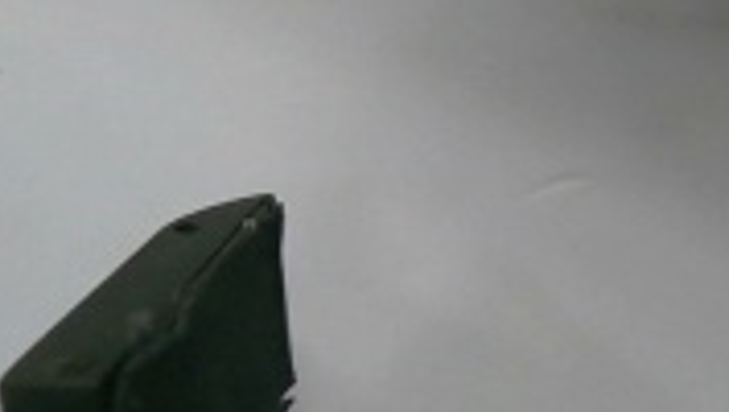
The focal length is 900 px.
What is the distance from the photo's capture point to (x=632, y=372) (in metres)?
0.109

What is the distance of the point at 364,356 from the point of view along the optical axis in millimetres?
119

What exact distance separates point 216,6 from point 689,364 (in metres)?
0.095

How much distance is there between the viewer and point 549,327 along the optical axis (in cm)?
11.4

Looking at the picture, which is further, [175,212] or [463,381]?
[175,212]

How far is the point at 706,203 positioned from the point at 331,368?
0.179 ft

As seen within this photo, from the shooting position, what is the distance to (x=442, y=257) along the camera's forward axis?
123 mm

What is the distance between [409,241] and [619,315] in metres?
0.031

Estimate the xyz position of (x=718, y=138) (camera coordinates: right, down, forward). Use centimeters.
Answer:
(5.0, -1.0, 12.1)

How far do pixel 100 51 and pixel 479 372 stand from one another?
8.3 centimetres

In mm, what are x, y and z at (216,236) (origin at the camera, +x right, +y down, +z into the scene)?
(-13, 3, 87)

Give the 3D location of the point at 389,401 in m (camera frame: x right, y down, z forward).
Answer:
(0.004, 0.025, 0.115)

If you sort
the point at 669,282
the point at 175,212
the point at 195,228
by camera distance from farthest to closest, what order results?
the point at 175,212 → the point at 669,282 → the point at 195,228

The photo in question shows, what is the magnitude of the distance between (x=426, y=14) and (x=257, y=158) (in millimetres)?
35

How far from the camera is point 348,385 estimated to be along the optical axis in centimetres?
11.8

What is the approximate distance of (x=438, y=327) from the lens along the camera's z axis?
0.387 feet

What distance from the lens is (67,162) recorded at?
0.145 meters

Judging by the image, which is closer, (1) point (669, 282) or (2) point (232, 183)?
(1) point (669, 282)

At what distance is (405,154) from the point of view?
132mm

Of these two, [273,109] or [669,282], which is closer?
[669,282]

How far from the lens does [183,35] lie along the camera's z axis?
0.499 feet

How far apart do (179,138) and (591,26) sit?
0.212 feet

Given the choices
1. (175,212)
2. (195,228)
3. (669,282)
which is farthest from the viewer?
(175,212)
